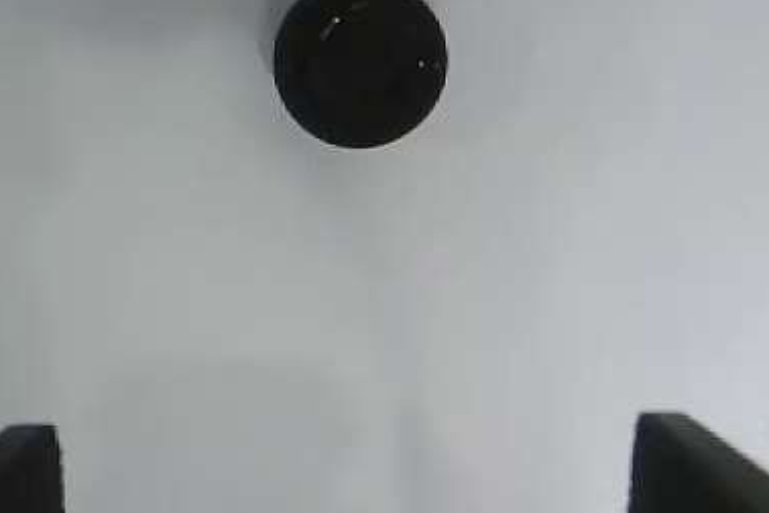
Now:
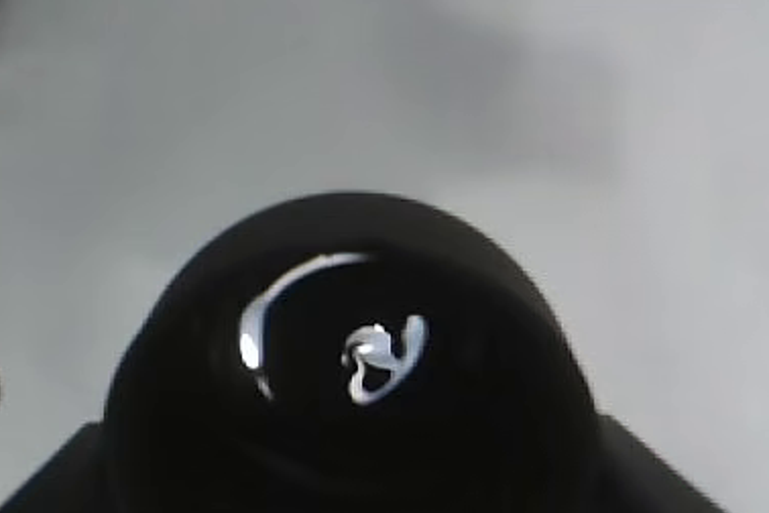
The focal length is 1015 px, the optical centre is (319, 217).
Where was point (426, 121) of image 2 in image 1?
out of view
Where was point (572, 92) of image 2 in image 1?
out of view
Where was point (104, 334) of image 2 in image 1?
out of view
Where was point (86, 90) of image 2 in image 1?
out of view
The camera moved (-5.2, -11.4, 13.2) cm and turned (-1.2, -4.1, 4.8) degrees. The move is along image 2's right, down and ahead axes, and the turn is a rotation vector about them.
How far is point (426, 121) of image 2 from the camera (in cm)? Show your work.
In image 1: out of view, so can't triangulate
Depth by eye ~ 21.2 cm
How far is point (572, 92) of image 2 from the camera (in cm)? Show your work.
In image 1: out of view, so can't triangulate
Depth by eye ~ 20.4 cm
